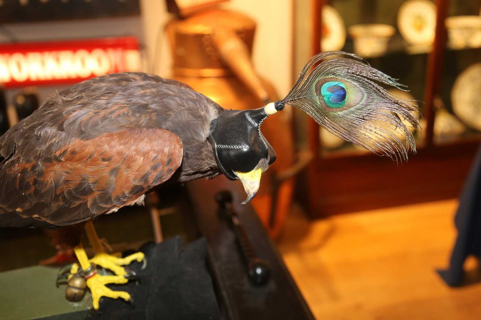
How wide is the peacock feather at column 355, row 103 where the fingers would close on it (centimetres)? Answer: Best guess: 8.0 centimetres.
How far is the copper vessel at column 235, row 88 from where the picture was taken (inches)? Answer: Looks like 50.0 inches.
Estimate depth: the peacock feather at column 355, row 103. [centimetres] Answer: I'd say 64.5 centimetres.
